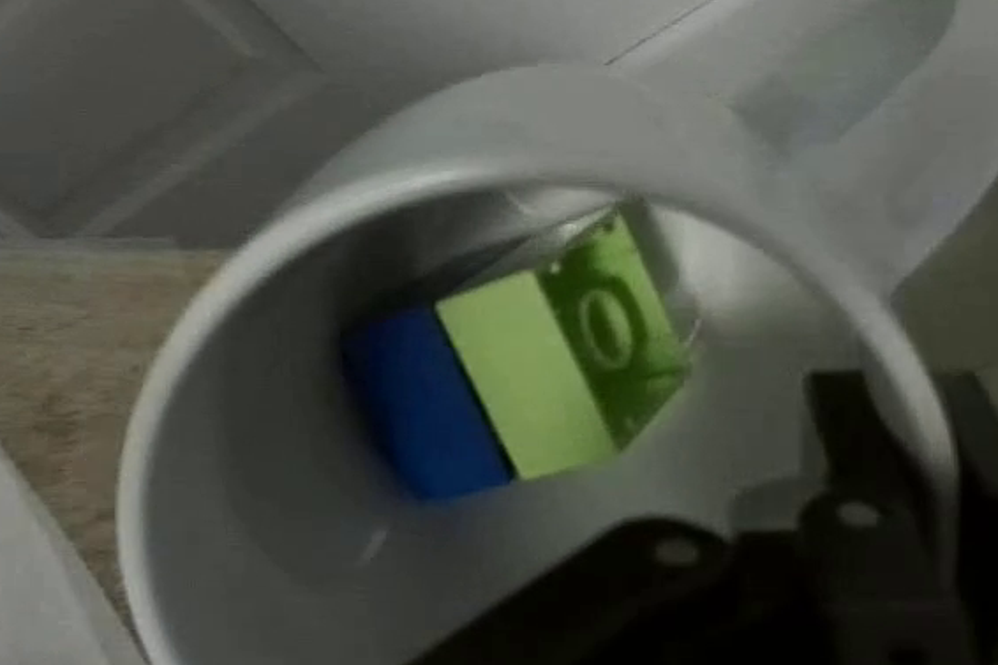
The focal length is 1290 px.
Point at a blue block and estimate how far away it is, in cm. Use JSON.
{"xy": [404, 369], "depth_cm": 20.3}
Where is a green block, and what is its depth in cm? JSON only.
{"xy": [559, 334], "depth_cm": 19.6}
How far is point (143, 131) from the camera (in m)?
1.05
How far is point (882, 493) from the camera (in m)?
0.13
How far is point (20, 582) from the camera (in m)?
0.27
